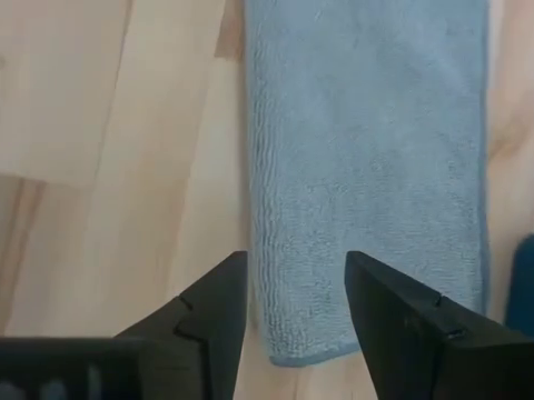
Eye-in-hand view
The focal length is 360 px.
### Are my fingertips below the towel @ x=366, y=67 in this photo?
Yes.

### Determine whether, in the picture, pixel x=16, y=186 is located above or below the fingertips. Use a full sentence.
In the picture, pixel x=16, y=186 is above the fingertips.

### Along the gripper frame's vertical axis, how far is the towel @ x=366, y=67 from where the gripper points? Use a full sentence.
The TCP, moving up or down in the gripper's own frame to center on the towel @ x=366, y=67, needs to go 5.5 centimetres up.

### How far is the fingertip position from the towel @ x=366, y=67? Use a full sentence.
Right now, the towel @ x=366, y=67 is 14.7 centimetres from the gripper tips.

